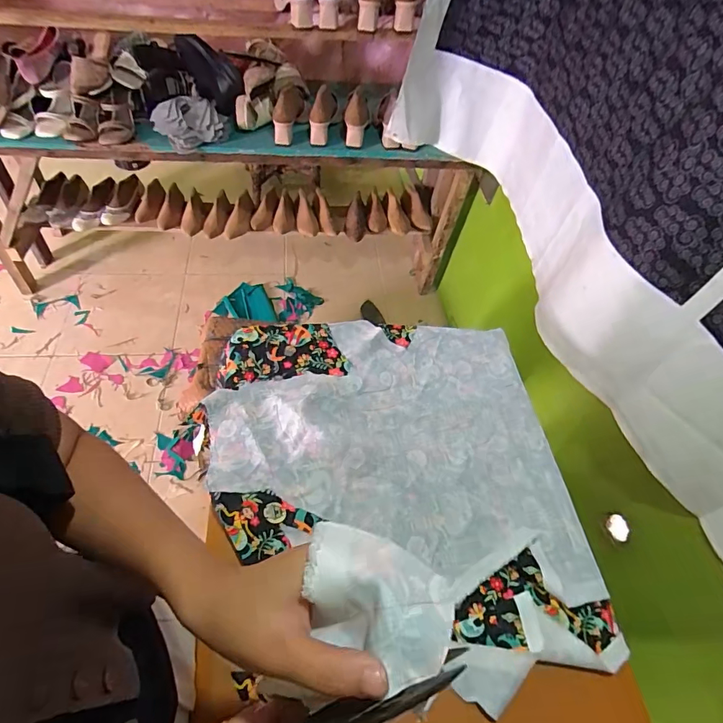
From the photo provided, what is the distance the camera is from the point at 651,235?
669 mm

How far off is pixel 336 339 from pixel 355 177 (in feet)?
5.506

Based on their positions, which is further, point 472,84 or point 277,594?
point 472,84

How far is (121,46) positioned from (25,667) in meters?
1.509

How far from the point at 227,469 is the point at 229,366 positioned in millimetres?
166

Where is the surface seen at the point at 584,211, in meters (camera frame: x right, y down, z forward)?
(0.413, -0.281, 0.849)

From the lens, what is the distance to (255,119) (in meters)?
1.197

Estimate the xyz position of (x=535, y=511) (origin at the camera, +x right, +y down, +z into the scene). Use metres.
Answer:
(0.230, 0.201, 0.602)

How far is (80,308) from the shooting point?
4.979 feet

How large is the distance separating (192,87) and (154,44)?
0.141 m

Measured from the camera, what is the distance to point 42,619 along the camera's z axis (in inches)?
8.20

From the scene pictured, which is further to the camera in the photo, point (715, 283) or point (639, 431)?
point (639, 431)

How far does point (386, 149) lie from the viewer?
123.5 cm

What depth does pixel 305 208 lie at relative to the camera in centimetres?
156.2

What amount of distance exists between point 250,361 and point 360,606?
49.5cm

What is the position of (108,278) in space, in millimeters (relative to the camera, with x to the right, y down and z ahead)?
(-967, -313, 1574)

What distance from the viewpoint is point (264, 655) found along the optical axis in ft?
0.649

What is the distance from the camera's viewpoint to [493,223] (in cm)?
142.4

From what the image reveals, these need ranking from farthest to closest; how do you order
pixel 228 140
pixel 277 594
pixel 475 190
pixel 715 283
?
1. pixel 475 190
2. pixel 228 140
3. pixel 715 283
4. pixel 277 594

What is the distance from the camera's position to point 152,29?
1062 mm

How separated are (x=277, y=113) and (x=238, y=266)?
0.683 meters

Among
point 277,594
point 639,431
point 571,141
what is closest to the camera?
point 277,594

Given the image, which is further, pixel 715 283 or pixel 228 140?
pixel 228 140
